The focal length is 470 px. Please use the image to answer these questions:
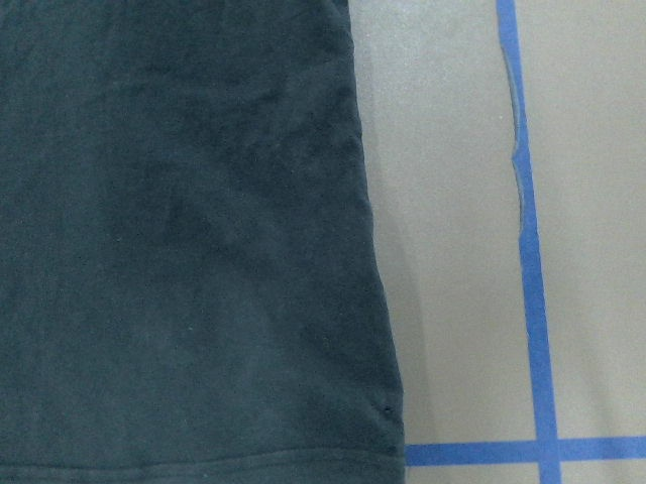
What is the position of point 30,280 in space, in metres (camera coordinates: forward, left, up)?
(0.238, 0.150, -0.021)

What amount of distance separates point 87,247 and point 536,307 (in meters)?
0.226

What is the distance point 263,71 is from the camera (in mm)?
247

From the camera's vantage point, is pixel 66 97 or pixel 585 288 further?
pixel 66 97

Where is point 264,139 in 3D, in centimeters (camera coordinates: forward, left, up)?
(24.1, 3.1, 5.2)

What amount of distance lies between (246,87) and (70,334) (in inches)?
6.09

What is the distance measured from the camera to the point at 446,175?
9.36 inches

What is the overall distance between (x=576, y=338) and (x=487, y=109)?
0.122 m

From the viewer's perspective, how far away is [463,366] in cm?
22.4

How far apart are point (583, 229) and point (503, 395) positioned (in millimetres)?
91

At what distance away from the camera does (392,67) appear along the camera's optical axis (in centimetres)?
24.7

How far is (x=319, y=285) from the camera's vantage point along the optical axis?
0.226m

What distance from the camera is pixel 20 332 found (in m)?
0.234

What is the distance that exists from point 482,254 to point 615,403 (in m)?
0.092

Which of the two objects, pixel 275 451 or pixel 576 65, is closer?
pixel 275 451

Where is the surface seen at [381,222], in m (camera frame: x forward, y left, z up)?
(0.237, -0.029, 0.009)

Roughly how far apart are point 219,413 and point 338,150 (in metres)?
0.141

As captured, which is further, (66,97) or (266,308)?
(66,97)

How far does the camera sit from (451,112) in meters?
0.242

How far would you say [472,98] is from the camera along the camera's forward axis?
0.796 feet

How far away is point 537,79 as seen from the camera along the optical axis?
24.2 cm
